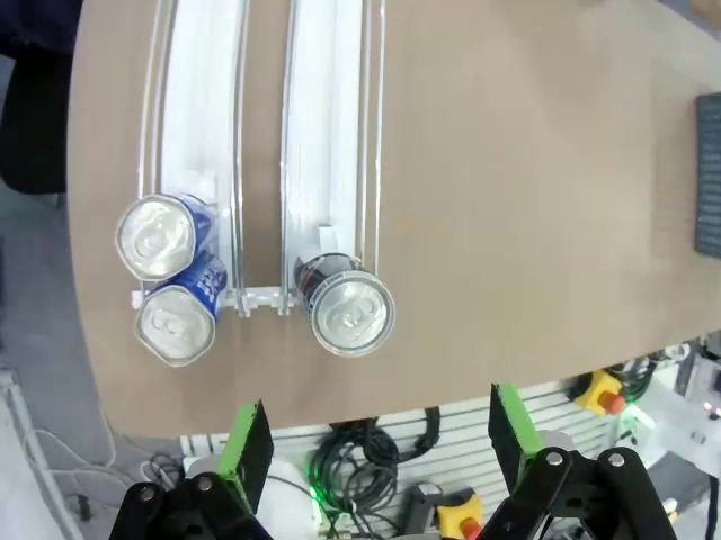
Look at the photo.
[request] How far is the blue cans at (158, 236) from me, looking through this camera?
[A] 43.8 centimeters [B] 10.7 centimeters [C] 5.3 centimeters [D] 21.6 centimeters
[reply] [D]
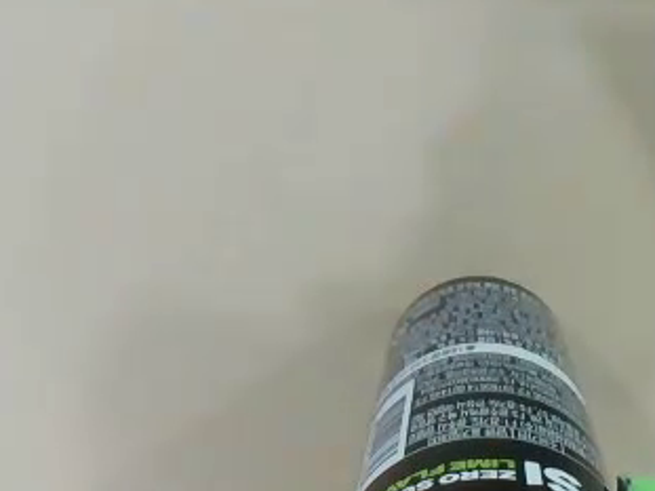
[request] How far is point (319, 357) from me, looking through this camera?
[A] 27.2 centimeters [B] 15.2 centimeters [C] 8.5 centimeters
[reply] [A]
